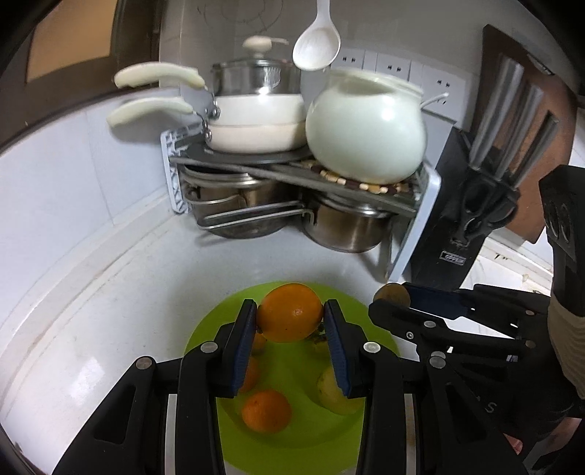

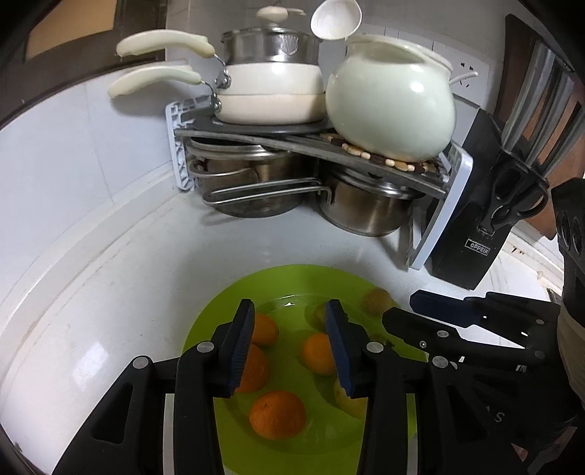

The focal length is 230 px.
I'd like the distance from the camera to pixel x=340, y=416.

roughly 14.5 cm

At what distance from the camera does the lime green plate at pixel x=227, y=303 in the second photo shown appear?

roughly 20.6 cm

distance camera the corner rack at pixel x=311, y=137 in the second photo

roughly 24.4 cm

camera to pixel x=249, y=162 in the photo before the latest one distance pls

roughly 27.4 cm

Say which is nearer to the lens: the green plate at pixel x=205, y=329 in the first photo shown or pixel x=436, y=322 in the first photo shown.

pixel x=436, y=322 in the first photo shown

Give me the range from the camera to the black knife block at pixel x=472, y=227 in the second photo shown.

roughly 21.1 cm

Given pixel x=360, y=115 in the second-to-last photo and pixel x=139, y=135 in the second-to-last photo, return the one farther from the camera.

pixel x=139, y=135 in the second-to-last photo

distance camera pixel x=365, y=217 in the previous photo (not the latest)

roughly 30.5 cm

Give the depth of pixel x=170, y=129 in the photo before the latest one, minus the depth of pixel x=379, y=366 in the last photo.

23.2 cm

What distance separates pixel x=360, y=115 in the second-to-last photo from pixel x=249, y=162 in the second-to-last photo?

roughly 15.1 cm

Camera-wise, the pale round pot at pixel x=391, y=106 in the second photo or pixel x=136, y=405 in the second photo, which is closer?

pixel x=136, y=405 in the second photo

